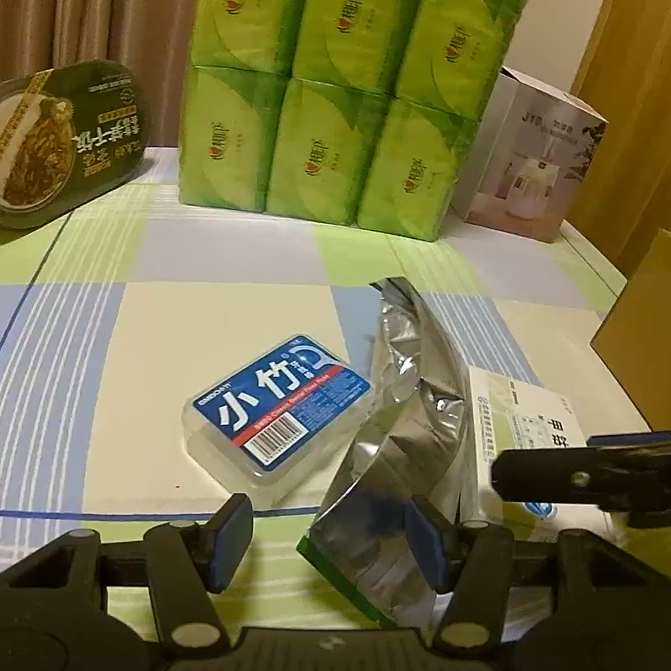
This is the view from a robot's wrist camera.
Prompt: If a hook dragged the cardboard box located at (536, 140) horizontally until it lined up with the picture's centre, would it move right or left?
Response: left

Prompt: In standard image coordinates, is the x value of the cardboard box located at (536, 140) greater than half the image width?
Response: yes

